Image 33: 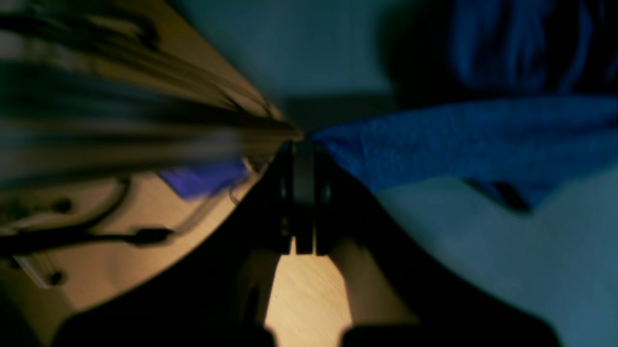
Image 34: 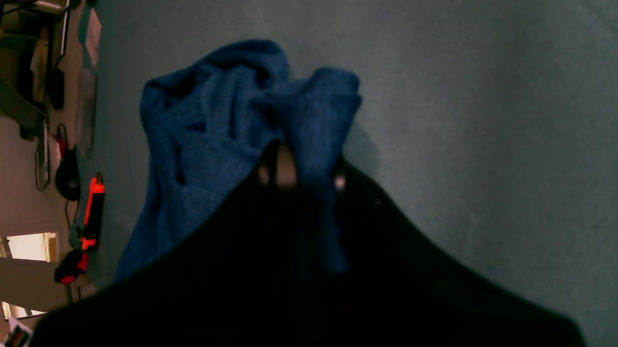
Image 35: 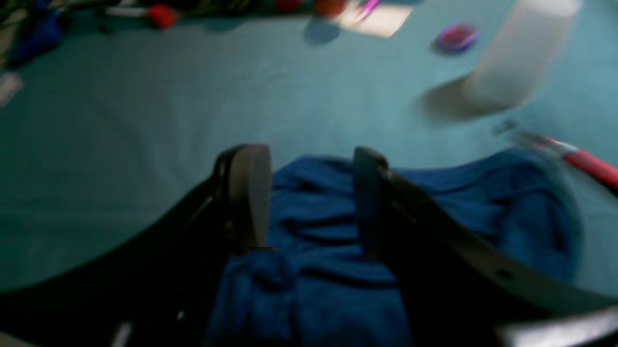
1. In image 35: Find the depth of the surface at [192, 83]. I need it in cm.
approximately 44.7 centimetres
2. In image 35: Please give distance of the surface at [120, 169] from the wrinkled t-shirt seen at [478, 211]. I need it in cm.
approximately 46.5 centimetres
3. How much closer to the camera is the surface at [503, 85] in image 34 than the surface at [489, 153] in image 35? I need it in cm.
25.3 centimetres
